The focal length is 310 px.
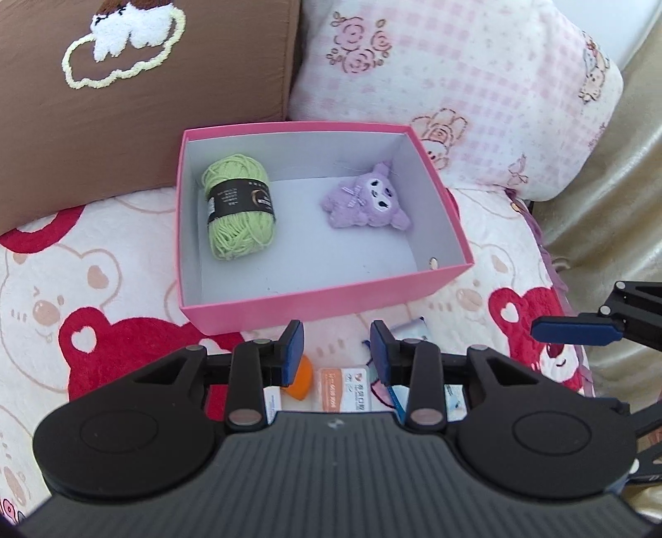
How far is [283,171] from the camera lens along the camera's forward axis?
0.403m

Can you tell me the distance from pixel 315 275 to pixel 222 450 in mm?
322

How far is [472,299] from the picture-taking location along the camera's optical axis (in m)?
0.408

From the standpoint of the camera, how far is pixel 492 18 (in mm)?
260

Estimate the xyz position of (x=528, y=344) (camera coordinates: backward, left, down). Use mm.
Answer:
(-386, -294, 134)

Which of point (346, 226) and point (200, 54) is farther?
point (346, 226)

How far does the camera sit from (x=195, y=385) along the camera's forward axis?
0.075m

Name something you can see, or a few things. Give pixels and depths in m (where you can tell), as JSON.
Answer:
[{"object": "green yarn ball", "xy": [239, 207], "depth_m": 0.311}, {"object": "pink box", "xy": [323, 304]}, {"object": "orange-and-white packet", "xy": [344, 389], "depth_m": 0.293}, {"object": "small purple plush", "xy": [366, 199], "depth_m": 0.394}, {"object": "bear-print blanket", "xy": [95, 298], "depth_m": 0.287}]

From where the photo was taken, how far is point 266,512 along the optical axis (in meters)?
0.036

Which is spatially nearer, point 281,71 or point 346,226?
point 281,71

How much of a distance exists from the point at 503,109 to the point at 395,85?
0.621 feet

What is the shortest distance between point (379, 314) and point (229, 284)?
7.16 inches

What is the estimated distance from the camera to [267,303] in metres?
0.247

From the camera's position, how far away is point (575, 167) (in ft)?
1.642

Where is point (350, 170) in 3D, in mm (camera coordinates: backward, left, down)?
(-434, -24, -122)

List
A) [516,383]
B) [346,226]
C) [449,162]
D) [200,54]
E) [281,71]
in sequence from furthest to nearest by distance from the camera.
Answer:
1. [449,162]
2. [346,226]
3. [281,71]
4. [200,54]
5. [516,383]

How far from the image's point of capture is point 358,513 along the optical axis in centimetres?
3.7

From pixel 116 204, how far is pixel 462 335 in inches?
19.69
